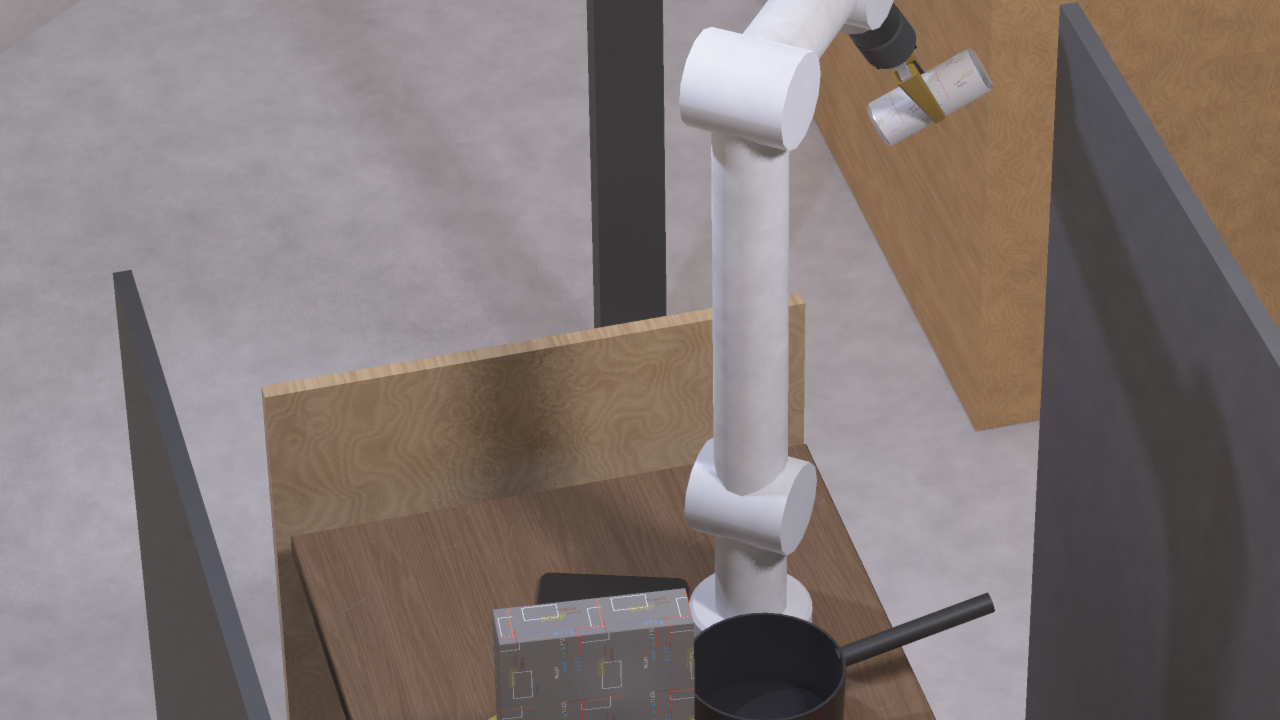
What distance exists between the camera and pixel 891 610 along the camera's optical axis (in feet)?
21.50

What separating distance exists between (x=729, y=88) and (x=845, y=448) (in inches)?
83.93

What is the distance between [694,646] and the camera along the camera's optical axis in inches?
199.39

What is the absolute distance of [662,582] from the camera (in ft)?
17.29

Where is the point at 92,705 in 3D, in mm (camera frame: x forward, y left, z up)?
(6422, 724, -457)

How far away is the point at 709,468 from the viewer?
5.08 meters

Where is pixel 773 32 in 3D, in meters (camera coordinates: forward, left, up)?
(4.823, -0.133, 0.325)

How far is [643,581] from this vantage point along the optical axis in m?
5.27

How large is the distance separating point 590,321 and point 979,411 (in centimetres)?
61.2

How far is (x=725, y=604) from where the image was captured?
516.7 centimetres

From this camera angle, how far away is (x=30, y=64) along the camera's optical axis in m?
7.60

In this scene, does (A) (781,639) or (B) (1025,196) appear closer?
(A) (781,639)

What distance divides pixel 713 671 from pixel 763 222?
1.777 feet

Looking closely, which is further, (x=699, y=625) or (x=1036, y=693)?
(x=1036, y=693)

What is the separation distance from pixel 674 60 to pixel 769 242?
108.31 inches

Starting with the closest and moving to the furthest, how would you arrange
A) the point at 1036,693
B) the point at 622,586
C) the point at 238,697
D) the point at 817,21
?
the point at 238,697 → the point at 817,21 → the point at 622,586 → the point at 1036,693

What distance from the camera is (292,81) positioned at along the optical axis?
24.791 feet

